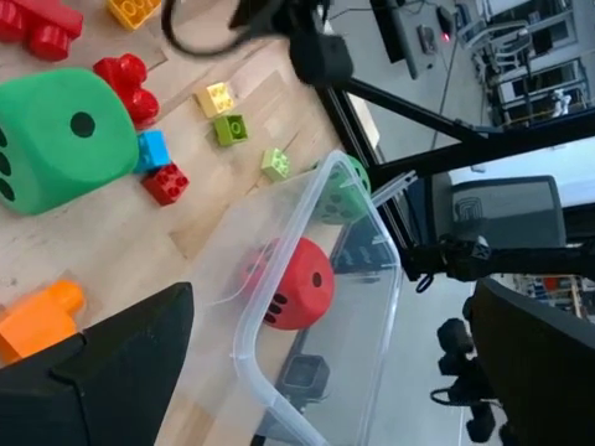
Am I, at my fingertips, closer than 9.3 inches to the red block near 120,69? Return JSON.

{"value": false}

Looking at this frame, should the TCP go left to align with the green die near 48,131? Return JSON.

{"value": true}

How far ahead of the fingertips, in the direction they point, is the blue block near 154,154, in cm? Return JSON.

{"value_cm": 26.5}

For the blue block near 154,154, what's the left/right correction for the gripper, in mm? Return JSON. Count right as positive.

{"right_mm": -137}

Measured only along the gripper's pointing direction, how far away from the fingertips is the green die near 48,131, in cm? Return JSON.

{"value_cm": 15.0}

